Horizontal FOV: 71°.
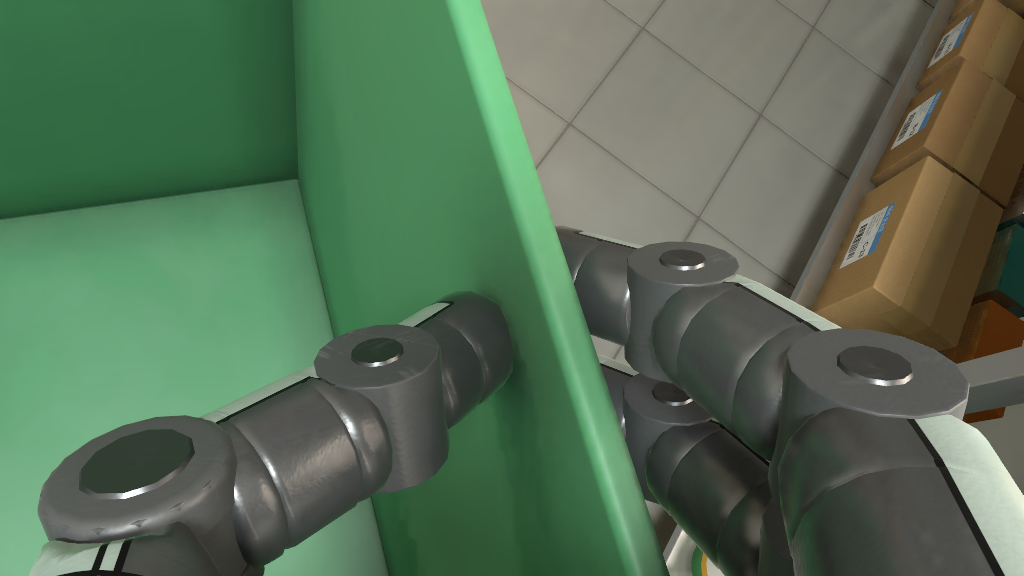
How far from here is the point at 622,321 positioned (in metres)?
0.106

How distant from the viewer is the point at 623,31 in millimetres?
1454

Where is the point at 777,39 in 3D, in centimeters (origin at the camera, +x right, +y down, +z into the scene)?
(58.0, -54.3, 155.6)

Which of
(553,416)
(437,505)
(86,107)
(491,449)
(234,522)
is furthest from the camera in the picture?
(86,107)

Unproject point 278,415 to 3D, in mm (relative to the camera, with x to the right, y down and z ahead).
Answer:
(-30, 16, 90)

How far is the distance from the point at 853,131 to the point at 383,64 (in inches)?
62.29

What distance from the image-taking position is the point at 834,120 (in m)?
1.522

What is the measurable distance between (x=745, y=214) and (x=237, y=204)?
1.134 metres

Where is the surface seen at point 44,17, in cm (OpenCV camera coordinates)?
(-18.3, -10.6, 27.9)

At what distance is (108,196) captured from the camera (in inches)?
16.28

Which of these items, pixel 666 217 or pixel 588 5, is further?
pixel 588 5

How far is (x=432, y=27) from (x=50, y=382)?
35.8 centimetres

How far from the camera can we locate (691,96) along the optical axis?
1.444m

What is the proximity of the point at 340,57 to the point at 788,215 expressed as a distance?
4.372 feet

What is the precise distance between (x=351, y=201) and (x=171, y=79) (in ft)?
0.471

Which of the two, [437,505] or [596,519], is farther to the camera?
[437,505]

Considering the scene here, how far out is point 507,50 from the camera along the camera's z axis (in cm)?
136.6

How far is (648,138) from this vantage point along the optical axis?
138.3 cm

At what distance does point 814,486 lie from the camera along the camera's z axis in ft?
0.211

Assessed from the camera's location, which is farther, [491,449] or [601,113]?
[601,113]

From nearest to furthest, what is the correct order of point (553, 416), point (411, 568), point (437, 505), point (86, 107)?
point (553, 416) → point (437, 505) → point (411, 568) → point (86, 107)

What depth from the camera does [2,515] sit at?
356 millimetres

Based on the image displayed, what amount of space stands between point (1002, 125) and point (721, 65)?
0.534 metres
